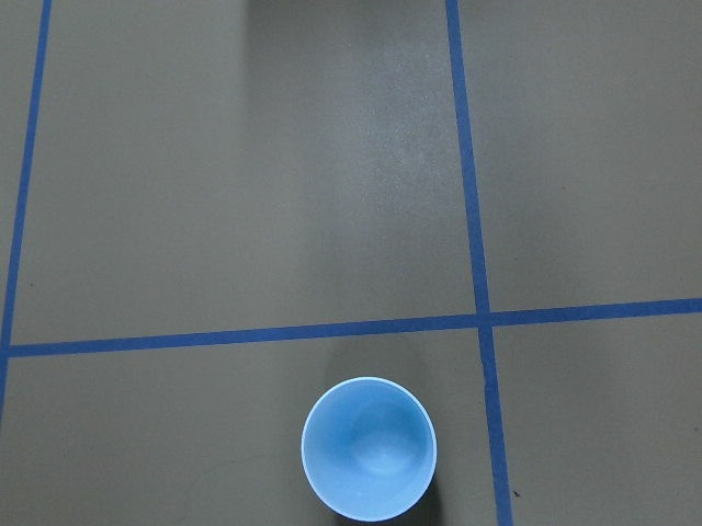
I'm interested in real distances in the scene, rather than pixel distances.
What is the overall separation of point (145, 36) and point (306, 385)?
359 mm

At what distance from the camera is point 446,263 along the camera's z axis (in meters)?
0.381

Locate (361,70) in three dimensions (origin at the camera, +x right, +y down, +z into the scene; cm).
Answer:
(0.9, -16.2, 42.9)

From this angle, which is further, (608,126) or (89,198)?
(89,198)

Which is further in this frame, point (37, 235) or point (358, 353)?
point (37, 235)

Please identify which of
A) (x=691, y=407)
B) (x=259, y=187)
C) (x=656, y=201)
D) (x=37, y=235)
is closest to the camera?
(x=691, y=407)

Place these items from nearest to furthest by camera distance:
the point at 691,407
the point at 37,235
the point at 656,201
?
the point at 691,407 < the point at 656,201 < the point at 37,235

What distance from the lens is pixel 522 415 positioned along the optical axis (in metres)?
0.349

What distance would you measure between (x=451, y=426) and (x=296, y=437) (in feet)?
0.370

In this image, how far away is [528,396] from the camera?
0.352m

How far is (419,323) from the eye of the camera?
0.375 meters

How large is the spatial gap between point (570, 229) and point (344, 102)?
207mm

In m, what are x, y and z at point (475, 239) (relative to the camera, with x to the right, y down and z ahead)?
(0.094, -0.016, 0.381)

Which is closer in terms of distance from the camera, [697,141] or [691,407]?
[691,407]

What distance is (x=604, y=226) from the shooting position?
0.367m

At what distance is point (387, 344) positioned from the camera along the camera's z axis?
0.376 m

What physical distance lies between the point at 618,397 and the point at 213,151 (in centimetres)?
36.6

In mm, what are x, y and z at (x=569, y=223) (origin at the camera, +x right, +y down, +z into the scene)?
(161, -28, 372)

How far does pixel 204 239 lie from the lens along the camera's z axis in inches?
16.53

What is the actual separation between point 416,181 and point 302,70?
145 millimetres

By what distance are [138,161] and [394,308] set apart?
0.262 metres

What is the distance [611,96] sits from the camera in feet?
1.270

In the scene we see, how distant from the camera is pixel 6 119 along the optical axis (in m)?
0.485
